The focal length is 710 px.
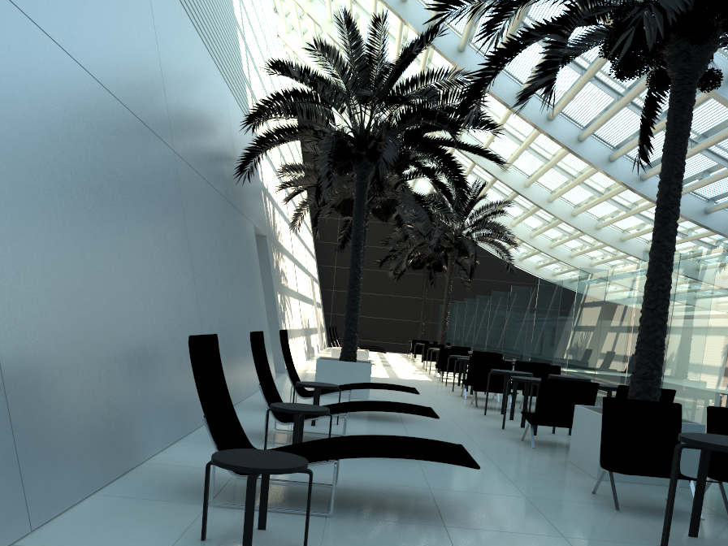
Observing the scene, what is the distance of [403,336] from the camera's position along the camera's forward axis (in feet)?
124

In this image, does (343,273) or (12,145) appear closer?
(12,145)

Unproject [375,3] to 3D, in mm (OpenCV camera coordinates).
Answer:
(308, -7265, 21325)

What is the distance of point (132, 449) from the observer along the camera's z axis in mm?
5581

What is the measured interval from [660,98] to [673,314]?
274 centimetres

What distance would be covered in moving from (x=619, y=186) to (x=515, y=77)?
4361 millimetres

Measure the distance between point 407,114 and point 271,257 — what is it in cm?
618

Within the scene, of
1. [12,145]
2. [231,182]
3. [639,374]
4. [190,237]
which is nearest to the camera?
[12,145]

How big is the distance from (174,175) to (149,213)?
4.82ft

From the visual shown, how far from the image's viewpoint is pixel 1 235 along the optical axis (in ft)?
13.7

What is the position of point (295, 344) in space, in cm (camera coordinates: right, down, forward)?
(-197, 204, 2024)

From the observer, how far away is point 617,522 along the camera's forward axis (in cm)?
521

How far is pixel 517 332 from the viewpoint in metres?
18.3

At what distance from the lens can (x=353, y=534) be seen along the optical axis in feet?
14.0

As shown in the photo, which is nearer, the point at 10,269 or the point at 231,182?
the point at 10,269

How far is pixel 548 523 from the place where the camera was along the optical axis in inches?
196

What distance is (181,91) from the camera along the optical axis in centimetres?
1005

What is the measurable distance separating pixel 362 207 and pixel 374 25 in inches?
116

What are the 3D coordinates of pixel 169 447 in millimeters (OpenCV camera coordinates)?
(-1865, 1645, 6568)

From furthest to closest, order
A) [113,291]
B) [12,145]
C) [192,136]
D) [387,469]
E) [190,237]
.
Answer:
[192,136] > [190,237] > [387,469] > [113,291] > [12,145]

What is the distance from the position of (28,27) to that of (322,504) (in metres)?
3.87

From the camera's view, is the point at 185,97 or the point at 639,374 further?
the point at 185,97

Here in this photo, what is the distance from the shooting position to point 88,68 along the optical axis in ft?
20.7
